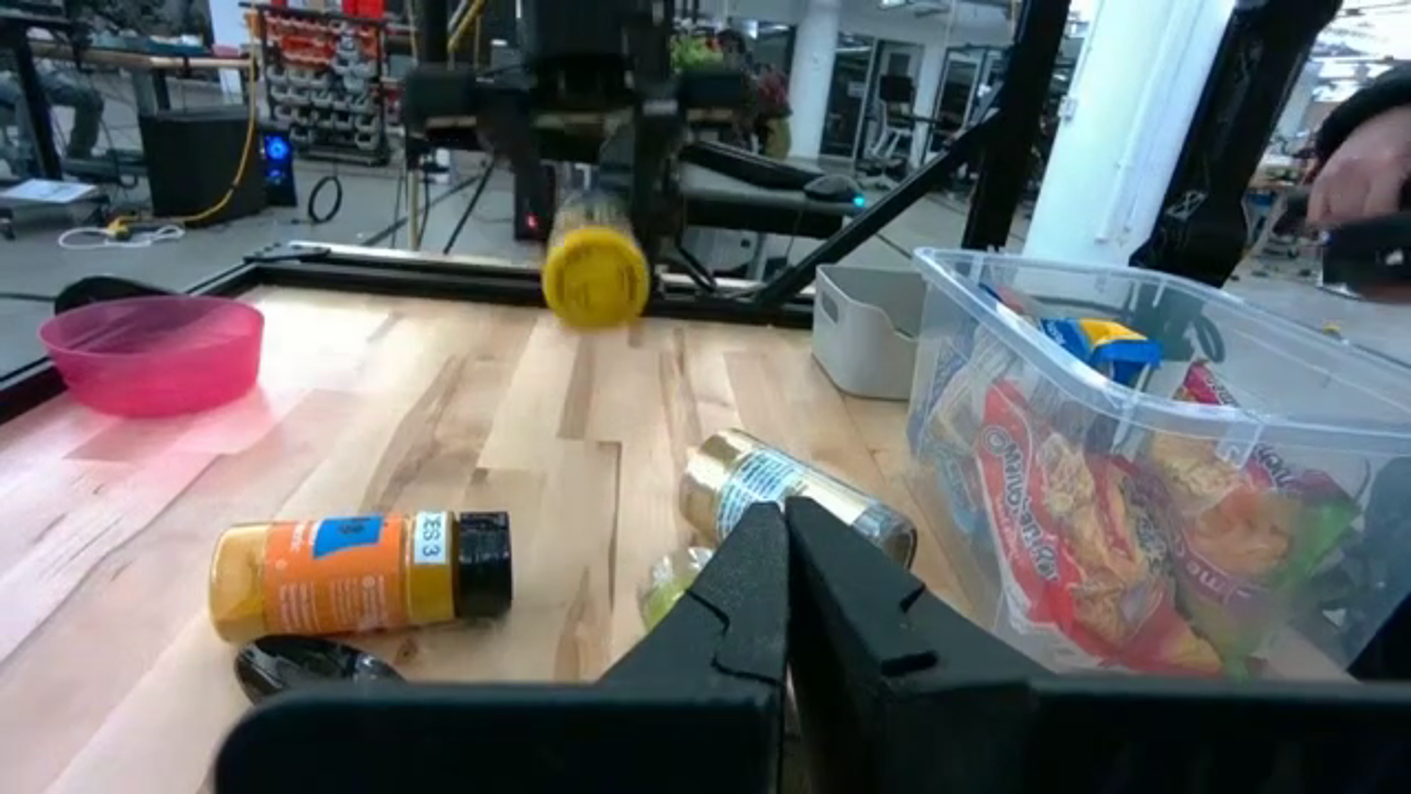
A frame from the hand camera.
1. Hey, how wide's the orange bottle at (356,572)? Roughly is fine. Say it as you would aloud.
two inches
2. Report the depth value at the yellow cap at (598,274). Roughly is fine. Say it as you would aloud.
twelve inches
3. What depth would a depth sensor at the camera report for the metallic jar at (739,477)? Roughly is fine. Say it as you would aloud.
fourteen inches
